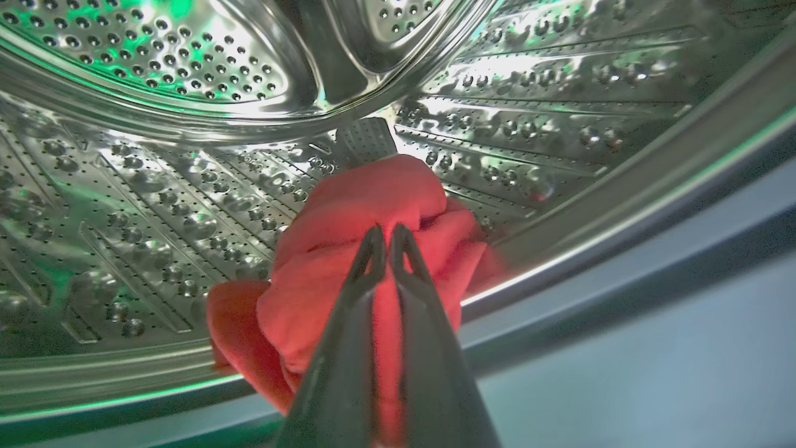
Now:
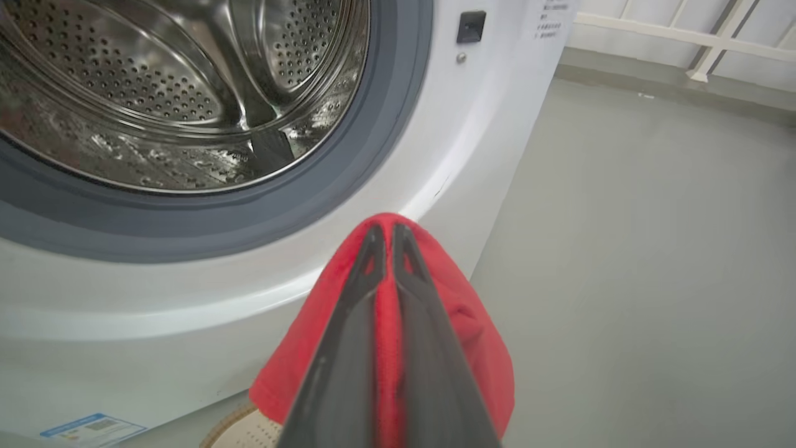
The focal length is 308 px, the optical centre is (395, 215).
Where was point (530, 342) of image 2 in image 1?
out of view
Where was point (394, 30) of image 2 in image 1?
out of view
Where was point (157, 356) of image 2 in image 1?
out of view
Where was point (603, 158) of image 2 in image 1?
out of view
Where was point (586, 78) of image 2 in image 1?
out of view
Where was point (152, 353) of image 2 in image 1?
out of view
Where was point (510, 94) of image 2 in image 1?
out of view
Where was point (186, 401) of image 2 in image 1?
out of view
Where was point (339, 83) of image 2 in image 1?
[482, 35]
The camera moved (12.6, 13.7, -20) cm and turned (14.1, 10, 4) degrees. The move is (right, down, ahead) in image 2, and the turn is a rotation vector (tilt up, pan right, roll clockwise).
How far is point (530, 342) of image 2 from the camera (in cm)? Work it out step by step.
Match in image 1: out of view, so can't triangulate
Depth ≈ 55.9 cm
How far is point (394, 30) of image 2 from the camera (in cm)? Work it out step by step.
Match in image 1: out of view, so can't triangulate
Depth ≈ 23.1 cm
